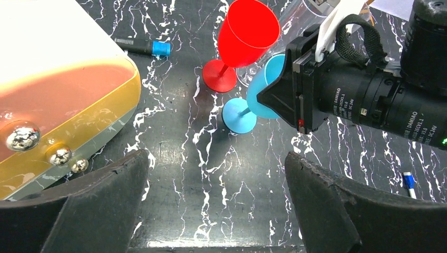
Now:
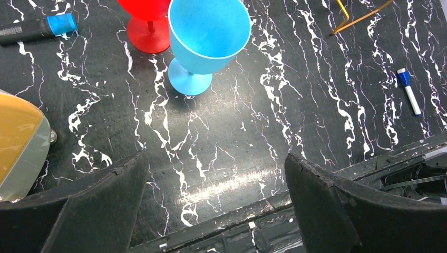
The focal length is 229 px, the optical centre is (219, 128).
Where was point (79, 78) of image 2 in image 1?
[156, 89]
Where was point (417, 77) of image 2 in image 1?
[420, 184]
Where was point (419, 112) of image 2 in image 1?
hidden
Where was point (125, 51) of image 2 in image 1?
[196, 83]
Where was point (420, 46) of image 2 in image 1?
[424, 160]
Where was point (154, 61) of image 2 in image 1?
[215, 97]
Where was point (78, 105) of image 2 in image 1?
[147, 108]
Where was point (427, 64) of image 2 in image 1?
[429, 176]
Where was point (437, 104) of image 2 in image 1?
hidden
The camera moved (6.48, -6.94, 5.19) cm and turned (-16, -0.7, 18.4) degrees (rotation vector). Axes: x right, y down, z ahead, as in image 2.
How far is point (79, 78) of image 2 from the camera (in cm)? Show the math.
Match in image 1: (156, 89)
Lens distortion: small
Without the rotation = (156, 89) rotated by (16, 0.7, -18.4) degrees = (134, 44)
Shift in x = 134 - 79 = 55 px
Pixels from centre = 134 - 219 = -85 px
Depth = (focal length × move right - pixels from centre × move ahead) / shift = (229 × 6.48 - (-85) × 5.19) / 55 = (1483.92 - (-441.15)) / 55 = 1925.07 / 55 = 35.0 cm
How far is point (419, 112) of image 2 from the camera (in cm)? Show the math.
Match in image 1: hidden, so can't triangulate
Depth by eye ≈ 49.6 cm
